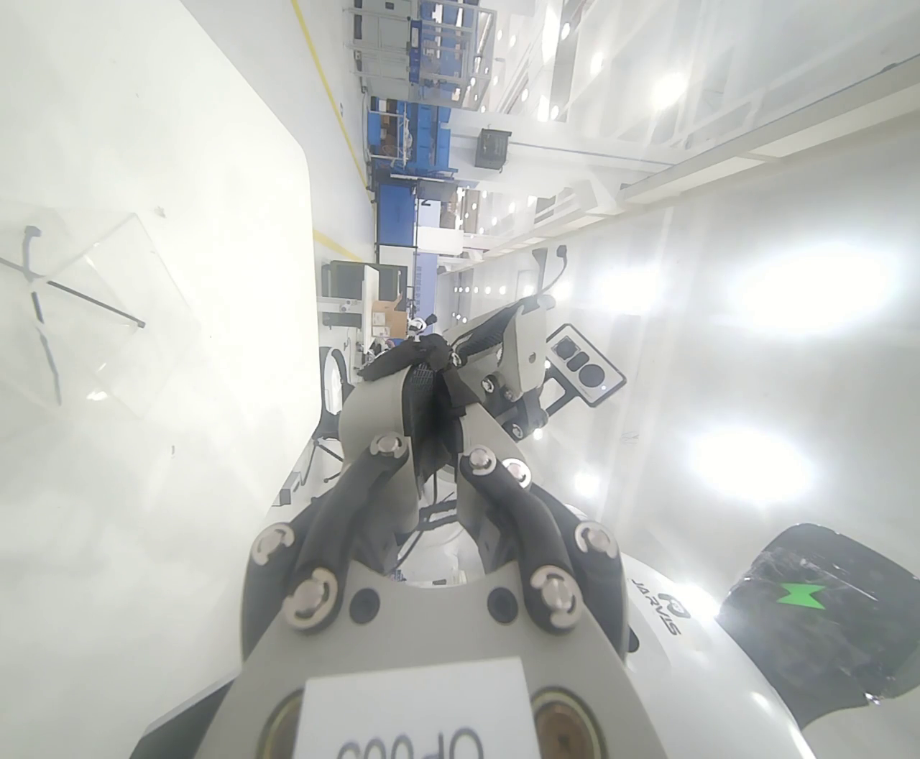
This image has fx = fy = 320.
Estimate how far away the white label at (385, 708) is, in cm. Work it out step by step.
Real size ≈ 3.6 cm
Edge pixels: (302, 708), (530, 708)
Size in pixels = 530 − 302 = 228 px
Distance = focal length × real size ÷ size in pixels = 320 × 3.6 ÷ 228 = 5.1 cm
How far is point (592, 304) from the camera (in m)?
5.282
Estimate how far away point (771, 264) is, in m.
3.252
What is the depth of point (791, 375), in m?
3.064
